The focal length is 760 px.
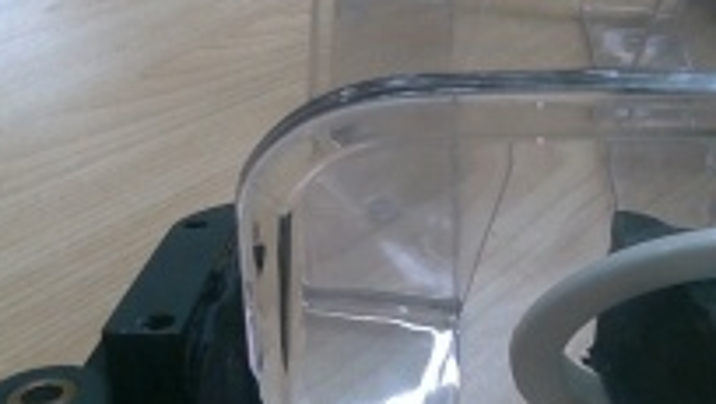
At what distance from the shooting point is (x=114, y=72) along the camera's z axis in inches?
11.11

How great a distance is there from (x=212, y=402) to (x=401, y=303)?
0.143 meters

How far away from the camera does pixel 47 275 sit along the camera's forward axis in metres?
0.222

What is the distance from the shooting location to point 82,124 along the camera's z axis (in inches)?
10.36

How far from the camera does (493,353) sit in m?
0.212

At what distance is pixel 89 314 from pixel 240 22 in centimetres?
14.0

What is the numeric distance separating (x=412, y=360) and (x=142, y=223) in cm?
9.3

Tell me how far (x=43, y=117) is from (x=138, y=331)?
210 millimetres

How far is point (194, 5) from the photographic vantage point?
0.312m

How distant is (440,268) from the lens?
228 mm

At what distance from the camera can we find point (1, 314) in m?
0.212

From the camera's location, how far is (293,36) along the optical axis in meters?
0.302

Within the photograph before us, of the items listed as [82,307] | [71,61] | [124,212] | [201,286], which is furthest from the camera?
[71,61]

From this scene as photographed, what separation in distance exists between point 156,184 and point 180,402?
7.04 inches

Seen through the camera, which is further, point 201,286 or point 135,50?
point 135,50

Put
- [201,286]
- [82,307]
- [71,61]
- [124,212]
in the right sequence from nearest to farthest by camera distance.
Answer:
[201,286], [82,307], [124,212], [71,61]

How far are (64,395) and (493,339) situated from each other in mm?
158

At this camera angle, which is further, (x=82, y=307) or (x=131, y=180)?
(x=131, y=180)

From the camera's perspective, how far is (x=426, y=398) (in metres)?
0.202

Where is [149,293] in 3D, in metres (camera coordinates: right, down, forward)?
(-0.023, 0.010, 0.084)

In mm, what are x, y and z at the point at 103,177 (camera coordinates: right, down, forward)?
(-81, -7, 248)

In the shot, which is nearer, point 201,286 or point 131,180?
point 201,286

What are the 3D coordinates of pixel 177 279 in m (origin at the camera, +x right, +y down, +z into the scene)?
(-0.020, 0.009, 0.086)
